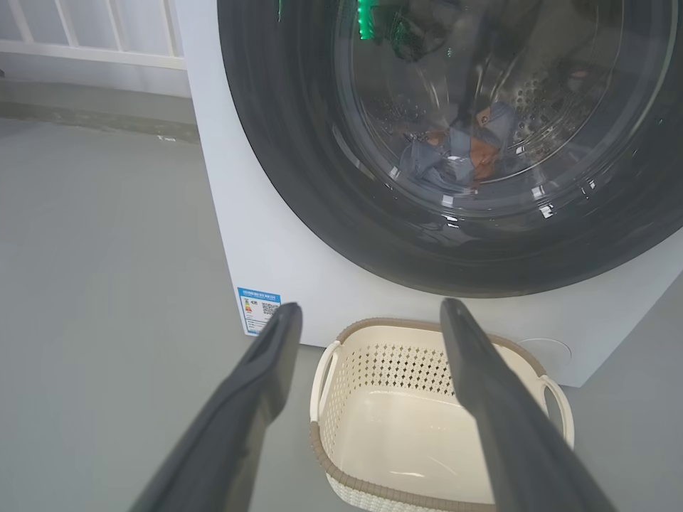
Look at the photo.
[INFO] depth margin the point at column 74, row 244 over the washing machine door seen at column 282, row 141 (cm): 43.4
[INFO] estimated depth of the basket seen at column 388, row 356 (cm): 52.7
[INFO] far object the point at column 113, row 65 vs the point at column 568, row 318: point at column 113, row 65
